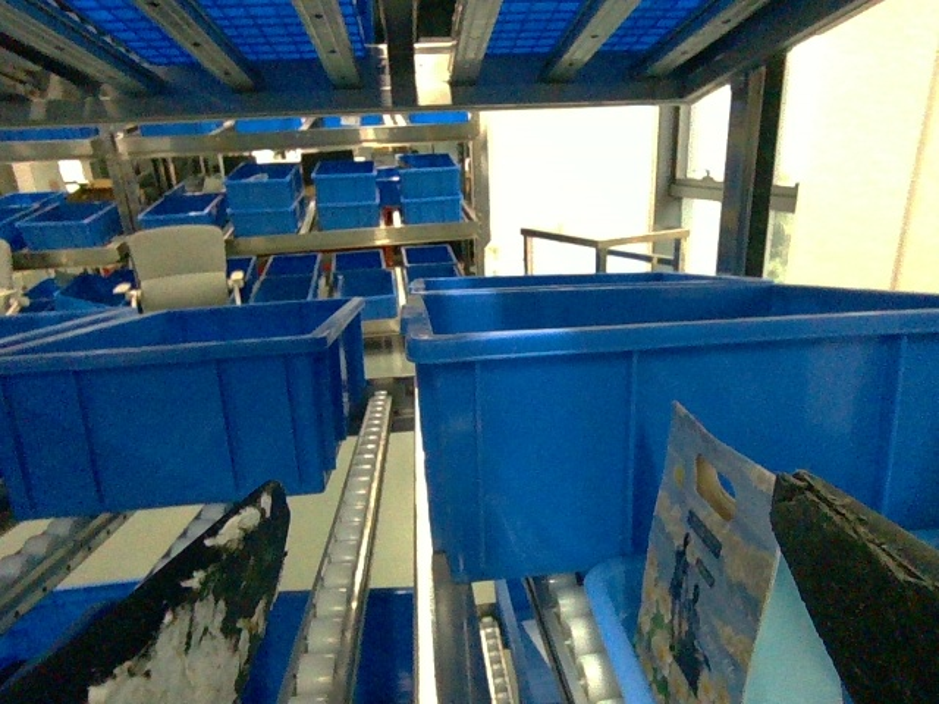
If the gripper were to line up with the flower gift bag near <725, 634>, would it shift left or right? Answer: Easy: right.
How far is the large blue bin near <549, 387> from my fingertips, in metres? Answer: approx 0.270 m
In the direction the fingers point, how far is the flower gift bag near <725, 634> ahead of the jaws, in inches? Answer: 3.0 in along the approach axis.
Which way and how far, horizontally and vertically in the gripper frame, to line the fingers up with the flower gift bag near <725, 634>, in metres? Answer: Go 0.093 m to the right and 0.150 m down.
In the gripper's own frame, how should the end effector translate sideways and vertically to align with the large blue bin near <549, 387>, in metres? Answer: Aligning the claw with the large blue bin near <549, 387> in gripper coordinates takes 0.034 m to the right and 0.130 m down.
